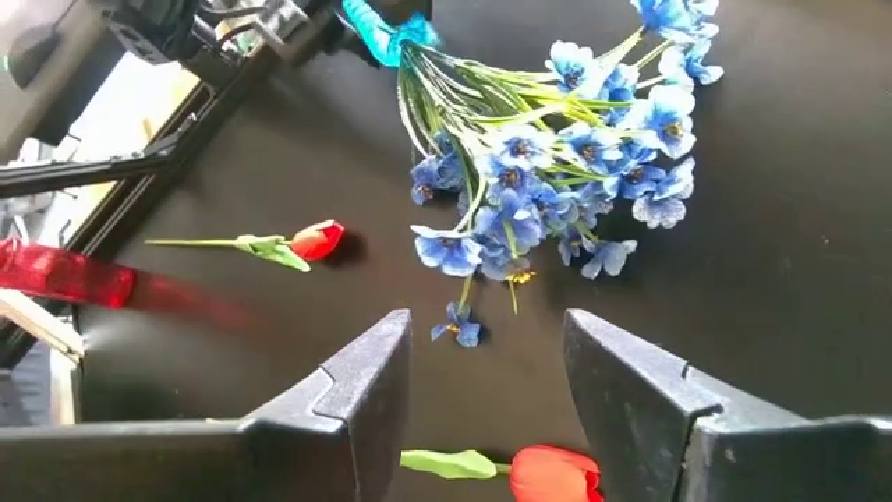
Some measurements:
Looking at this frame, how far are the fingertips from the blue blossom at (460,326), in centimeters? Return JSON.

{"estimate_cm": 20.6}

